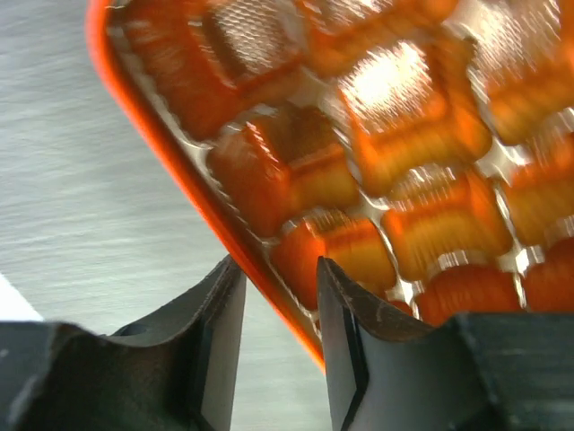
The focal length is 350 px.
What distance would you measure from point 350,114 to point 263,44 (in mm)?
45

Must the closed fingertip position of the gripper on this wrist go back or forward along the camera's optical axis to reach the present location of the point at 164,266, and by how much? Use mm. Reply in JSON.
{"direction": "forward", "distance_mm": 64}

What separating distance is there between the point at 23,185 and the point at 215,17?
5.48 inches

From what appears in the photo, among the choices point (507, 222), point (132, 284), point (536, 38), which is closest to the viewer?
point (536, 38)

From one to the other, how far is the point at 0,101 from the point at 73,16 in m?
0.059

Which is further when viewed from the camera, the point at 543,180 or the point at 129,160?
the point at 129,160

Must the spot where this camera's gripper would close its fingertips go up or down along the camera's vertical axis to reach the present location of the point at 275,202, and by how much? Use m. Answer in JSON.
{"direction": "up", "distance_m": 0.025}

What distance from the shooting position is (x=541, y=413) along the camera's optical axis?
2.9cm

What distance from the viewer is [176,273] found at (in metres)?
0.216

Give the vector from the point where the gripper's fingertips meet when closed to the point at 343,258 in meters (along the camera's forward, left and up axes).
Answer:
(0.008, -0.028, 0.000)

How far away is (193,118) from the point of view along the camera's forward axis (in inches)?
5.68

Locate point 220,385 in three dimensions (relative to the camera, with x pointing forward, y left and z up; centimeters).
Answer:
(9.1, 1.7, -4.3)

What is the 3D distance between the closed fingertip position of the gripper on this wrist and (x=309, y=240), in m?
0.019

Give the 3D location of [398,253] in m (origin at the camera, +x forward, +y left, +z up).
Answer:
(0.159, -0.050, -0.016)

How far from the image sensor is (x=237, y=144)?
15.1 centimetres

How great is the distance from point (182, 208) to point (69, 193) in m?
0.062

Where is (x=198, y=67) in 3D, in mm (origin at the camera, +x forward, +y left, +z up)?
(140, 36, 60)

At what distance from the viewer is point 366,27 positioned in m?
0.135

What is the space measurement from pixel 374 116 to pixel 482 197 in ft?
0.197

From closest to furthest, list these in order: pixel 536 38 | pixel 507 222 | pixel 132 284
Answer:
pixel 536 38, pixel 507 222, pixel 132 284

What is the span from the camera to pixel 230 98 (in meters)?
0.147

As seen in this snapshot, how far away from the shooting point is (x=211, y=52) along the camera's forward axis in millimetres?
140

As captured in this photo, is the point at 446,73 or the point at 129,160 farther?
the point at 129,160

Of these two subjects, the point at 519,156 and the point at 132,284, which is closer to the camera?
the point at 519,156

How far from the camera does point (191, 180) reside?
0.150 m

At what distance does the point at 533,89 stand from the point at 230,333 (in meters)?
0.145

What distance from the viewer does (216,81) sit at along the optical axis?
0.144 metres
